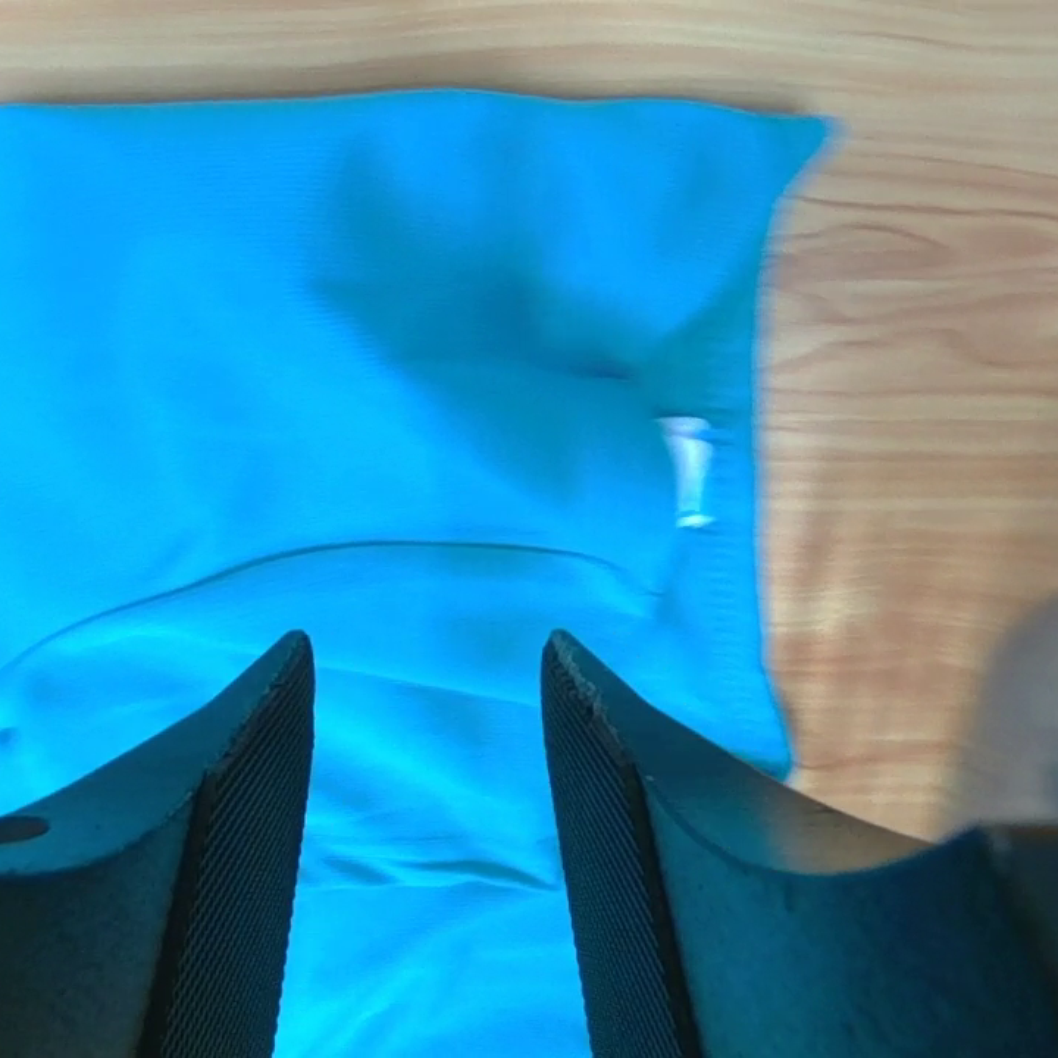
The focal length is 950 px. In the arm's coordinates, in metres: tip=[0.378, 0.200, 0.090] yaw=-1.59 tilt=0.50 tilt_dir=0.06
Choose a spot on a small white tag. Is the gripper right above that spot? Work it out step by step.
Small white tag: at (686, 428)
Where the gripper would land: (449, 491)
Offset right in the picture ≈ 0.052 m
Offset up in the picture ≈ 0.014 m
Picture right, in the arm's axes = (cos(yaw), sin(yaw)) = (cos(-1.59), sin(-1.59)) = (-0.019, -1.000)
Picture up, in the arm's axes = (-sin(yaw), cos(yaw)) = (1.000, -0.019)
Move = offset right · picture right + offset up · picture up = 0.052 · (-0.019, -1.000) + 0.014 · (1.000, -0.019) = (0.013, -0.052) m
Target = tip + move = (0.378, 0.200) + (0.013, -0.052) = (0.391, 0.148) m
Length of the move = √(0.013² + (-0.052)²) = 0.054 m
Lined up (within 0.02 m)? 0.054 ≥ 0.02, so no
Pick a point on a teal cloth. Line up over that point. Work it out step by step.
Teal cloth: at (27, 398)
Where the gripper would land: (449, 491)
Offset right in the picture ≈ -0.094 m
Offset up in the picture ≈ 0.021 m
Picture right, in the arm's axes = (cos(yaw), sin(yaw)) = (cos(-1.59), sin(-1.59)) = (-0.019, -1.000)
Picture up, in the arm's axes = (-sin(yaw), cos(yaw)) = (1.000, -0.019)
Move = offset right · picture right + offset up · picture up = -0.094 · (-0.019, -1.000) + 0.021 · (1.000, -0.019) = (0.023, 0.094) m
Target = tip + move = (0.378, 0.200) + (0.023, 0.094) = (0.401, 0.294) m
Length of the move = √(0.023² + 0.094²) = 0.097 m
Lined up to begin with (within 0.02 m)? 0.097 ≥ 0.02, so no
